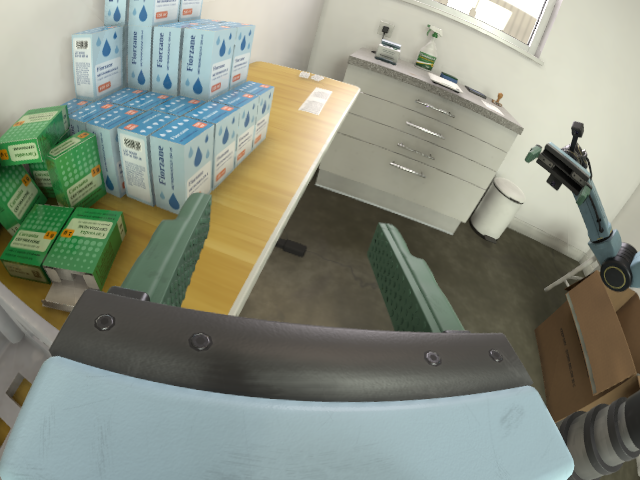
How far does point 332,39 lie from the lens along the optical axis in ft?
5.350

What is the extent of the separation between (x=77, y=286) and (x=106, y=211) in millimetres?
95

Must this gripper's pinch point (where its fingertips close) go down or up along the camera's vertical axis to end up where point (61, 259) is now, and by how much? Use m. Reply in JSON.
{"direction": "down", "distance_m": 0.027}

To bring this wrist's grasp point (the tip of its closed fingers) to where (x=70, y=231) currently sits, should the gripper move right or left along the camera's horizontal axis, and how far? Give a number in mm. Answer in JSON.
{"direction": "left", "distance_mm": 267}

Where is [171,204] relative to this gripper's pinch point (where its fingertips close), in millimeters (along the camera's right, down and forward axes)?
(-177, -39, 219)

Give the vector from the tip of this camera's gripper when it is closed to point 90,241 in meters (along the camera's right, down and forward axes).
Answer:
(-0.233, 0.008, 0.124)

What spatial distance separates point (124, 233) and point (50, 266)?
10.6 cm

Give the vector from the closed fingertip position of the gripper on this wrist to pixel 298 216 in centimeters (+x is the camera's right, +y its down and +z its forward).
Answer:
(-9.8, -11.4, 146.1)

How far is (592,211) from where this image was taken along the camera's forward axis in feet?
1.732

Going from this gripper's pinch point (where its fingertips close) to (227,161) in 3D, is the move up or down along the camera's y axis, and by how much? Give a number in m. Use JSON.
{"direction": "up", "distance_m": 0.109}

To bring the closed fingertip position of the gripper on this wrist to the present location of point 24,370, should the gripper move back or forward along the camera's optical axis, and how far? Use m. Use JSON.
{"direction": "forward", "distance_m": 0.025}

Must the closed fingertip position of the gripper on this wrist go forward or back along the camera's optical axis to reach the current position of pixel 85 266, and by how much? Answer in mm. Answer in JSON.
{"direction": "forward", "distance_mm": 102}

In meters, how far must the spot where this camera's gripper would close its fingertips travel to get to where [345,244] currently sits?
1.399

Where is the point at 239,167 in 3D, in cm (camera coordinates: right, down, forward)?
(-12.9, -11.6, 48.6)

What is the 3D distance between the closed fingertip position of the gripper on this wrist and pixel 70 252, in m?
0.272

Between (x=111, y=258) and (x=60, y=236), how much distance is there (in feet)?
0.225

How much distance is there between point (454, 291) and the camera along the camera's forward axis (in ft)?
4.868

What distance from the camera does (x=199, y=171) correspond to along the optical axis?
36.8 cm

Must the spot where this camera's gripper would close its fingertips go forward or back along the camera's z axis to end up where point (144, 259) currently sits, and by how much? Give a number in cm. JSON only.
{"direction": "back", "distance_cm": 6.3}

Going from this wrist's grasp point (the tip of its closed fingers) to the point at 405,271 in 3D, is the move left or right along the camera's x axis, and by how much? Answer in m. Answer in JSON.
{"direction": "right", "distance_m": 0.046}
